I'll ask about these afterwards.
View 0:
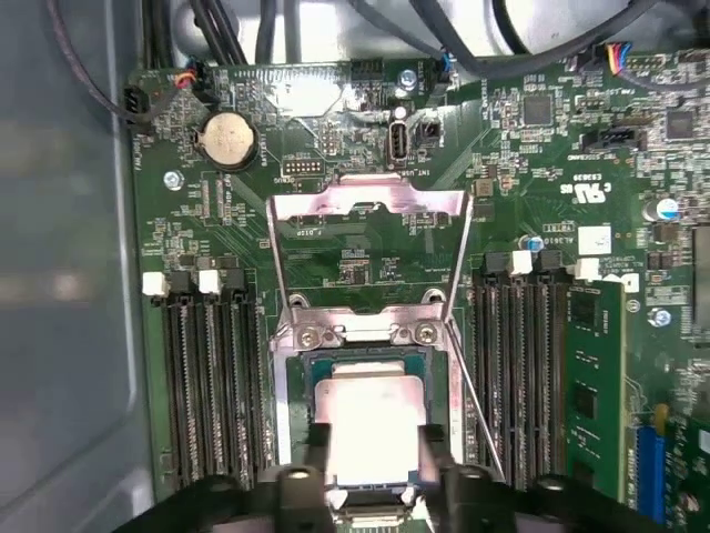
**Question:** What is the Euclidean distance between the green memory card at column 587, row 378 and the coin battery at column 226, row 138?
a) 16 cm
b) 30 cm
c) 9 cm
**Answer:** a

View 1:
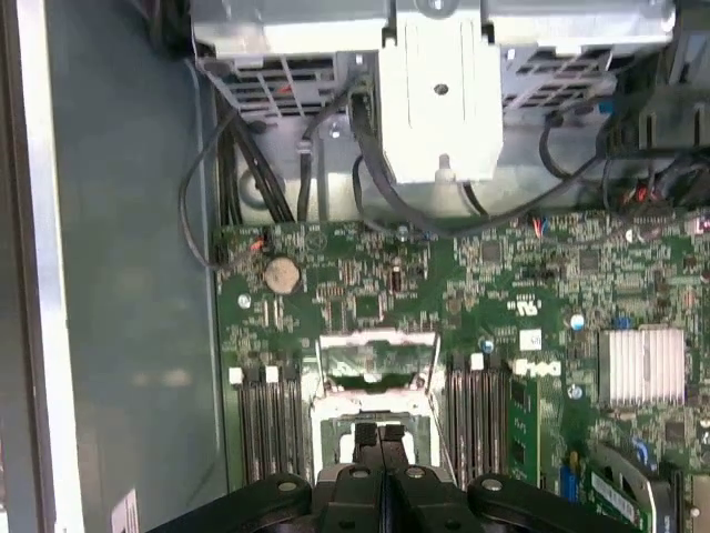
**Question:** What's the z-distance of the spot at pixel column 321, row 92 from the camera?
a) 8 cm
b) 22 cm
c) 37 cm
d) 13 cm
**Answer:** b

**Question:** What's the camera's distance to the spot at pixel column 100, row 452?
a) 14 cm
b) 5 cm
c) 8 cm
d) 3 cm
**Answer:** a

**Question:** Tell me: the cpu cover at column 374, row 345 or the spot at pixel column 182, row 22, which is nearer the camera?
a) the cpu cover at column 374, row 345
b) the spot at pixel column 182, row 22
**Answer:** b

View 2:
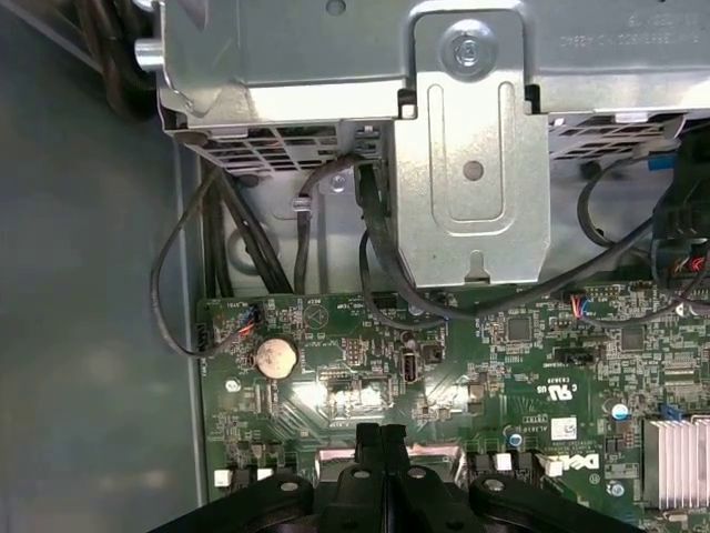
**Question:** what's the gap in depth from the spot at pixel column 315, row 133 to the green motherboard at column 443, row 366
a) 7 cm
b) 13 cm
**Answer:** a

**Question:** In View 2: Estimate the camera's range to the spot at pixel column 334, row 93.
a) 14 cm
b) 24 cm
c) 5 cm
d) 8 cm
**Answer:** a

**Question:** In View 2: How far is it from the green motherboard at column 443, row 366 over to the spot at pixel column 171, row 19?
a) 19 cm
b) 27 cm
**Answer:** a

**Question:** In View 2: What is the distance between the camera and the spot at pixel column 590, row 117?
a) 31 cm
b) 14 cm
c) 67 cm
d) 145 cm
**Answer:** b

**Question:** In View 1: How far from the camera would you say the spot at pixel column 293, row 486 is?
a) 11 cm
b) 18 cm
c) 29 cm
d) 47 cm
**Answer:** a

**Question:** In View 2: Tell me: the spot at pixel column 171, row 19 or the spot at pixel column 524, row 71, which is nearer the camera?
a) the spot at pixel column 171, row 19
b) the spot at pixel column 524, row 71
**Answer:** a

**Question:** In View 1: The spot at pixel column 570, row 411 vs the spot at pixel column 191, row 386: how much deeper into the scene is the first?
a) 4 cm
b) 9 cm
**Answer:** a

